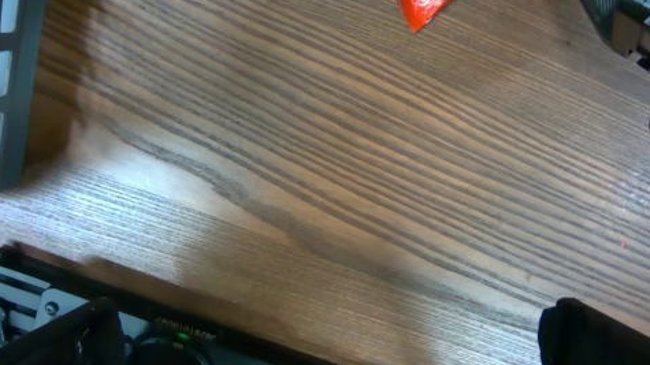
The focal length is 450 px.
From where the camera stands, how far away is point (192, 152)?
0.31m

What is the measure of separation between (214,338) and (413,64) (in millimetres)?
239

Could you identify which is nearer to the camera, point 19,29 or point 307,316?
point 19,29

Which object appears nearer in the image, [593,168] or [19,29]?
[19,29]

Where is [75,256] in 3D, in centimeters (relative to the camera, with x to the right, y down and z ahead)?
(-18.7, 5.5, 34.0)

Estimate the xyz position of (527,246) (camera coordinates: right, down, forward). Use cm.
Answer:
(15.0, 4.7, 32.5)

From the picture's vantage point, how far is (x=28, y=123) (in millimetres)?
305

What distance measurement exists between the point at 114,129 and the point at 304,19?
151 millimetres

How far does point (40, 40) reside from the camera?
0.29 m

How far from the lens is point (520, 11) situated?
0.901ft

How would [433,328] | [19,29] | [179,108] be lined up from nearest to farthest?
[19,29], [179,108], [433,328]

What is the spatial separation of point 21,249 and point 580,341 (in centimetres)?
37.7

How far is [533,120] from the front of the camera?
0.30 m

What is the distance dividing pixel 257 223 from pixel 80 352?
9.58 inches

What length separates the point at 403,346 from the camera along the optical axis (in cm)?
35.5

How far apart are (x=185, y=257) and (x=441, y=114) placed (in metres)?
0.21

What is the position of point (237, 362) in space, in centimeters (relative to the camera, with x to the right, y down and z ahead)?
(-6.2, 12.8, 32.3)

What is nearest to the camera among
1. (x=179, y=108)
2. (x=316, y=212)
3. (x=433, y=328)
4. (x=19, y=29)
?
(x=19, y=29)

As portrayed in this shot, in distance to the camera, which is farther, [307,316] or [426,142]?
[307,316]

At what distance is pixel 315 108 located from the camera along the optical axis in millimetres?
299

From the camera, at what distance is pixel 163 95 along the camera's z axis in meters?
0.30

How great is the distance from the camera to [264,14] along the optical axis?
0.28m

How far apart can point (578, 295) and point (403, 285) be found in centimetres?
13.5
